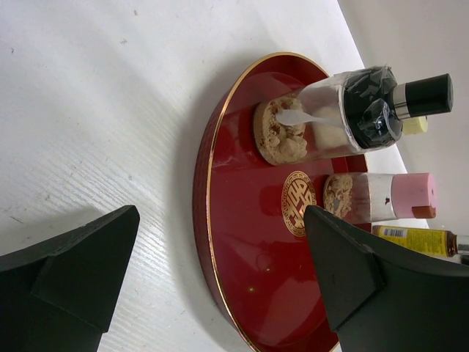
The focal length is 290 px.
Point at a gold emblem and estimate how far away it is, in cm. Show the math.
Location: (298, 194)
Endpoints: (298, 171), (298, 235)
Size in the image = 235 − 171 = 64 px
Real size ≈ 6.9 cm
Depth = focal length × real size ÷ size in the image = 290 × 6.9 ÷ 64 = 31.3 cm
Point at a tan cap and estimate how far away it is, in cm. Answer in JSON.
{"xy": [418, 125], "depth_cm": 27.7}
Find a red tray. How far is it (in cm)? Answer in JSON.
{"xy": [254, 254], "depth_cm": 25.0}
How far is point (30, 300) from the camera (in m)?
0.073
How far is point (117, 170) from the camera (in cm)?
17.3
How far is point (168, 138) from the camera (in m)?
0.200
